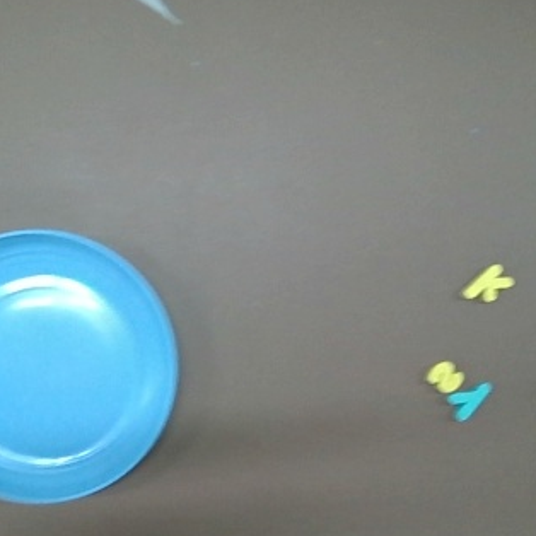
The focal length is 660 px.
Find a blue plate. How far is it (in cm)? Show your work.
Position in the image: (38, 347)
Opposite edges: (36, 231), (36, 502)
Span in pixels = 502 - 231 = 271 px
True span ≈ 19.9 cm
Distance from the camera = focal length × true span / span in pixels = 660 × 19.9 / 271 = 48.5 cm
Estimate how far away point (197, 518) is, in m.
0.519
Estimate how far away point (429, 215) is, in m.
0.503
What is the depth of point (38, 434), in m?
0.498
